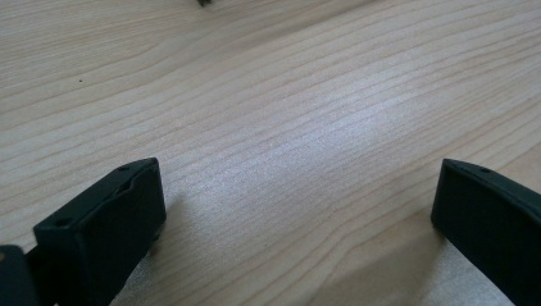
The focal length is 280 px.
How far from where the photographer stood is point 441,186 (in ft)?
0.268

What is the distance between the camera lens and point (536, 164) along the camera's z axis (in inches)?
4.19

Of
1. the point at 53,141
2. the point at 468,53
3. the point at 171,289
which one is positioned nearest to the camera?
the point at 171,289

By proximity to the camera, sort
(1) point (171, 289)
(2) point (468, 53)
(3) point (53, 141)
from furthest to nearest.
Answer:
(2) point (468, 53) > (3) point (53, 141) > (1) point (171, 289)

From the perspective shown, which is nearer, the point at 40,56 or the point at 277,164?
the point at 277,164

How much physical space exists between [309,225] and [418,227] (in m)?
0.038

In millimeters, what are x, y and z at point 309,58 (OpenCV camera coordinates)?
(18, -44, 130)

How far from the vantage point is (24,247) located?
3.62 inches

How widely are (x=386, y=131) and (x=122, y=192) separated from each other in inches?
3.80

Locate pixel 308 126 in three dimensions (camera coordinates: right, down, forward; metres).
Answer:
(0.015, -0.011, 0.114)

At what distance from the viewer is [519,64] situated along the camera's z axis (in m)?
0.129

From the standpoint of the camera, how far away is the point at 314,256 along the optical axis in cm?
9.1

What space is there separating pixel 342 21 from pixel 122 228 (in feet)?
0.444

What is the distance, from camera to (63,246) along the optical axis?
0.054 m

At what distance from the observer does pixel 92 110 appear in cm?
11.6

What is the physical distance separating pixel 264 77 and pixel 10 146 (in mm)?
106

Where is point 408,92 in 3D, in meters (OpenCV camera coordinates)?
(0.061, -0.026, 0.122)

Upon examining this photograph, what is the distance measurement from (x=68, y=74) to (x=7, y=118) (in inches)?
1.16

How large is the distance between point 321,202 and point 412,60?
0.084 metres

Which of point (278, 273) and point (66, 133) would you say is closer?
point (278, 273)

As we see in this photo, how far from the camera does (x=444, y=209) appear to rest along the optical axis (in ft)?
0.266

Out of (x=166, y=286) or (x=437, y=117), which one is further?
(x=437, y=117)

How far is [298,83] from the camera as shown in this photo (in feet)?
0.405
